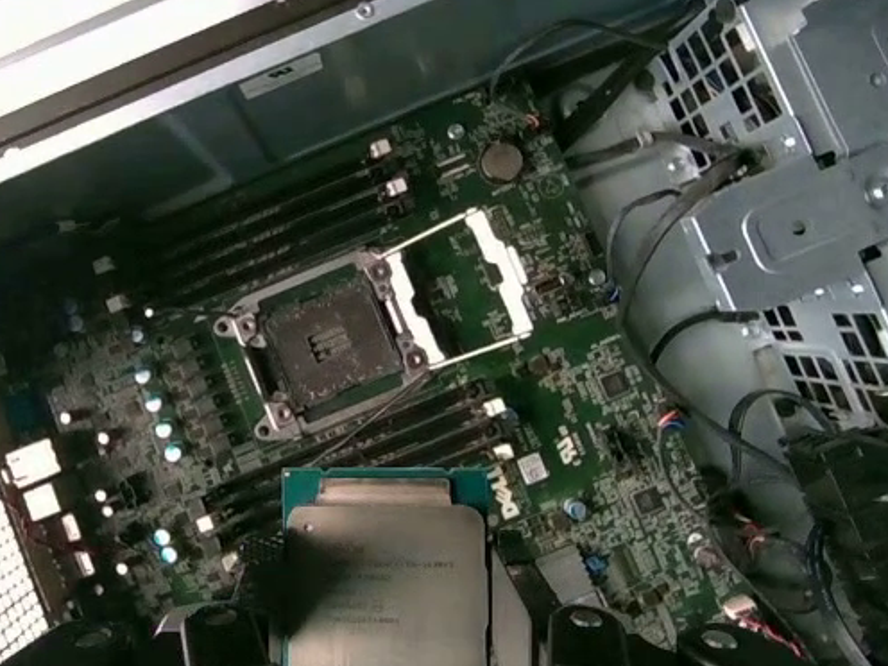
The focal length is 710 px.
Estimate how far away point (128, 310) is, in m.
0.35
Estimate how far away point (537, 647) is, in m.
0.11
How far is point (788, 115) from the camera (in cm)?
27.7
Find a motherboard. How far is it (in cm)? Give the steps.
Position in the image: (394, 303)
Endpoints: (82, 544), (623, 348)
Apparent size = sqrt((623 - 82)^2 + (544 - 348)^2) = 575 px
True size ≈ 28.2 cm
Distance from the camera = focal length * true size / apparent size = 710 * 28.2 / 575 = 34.8 cm
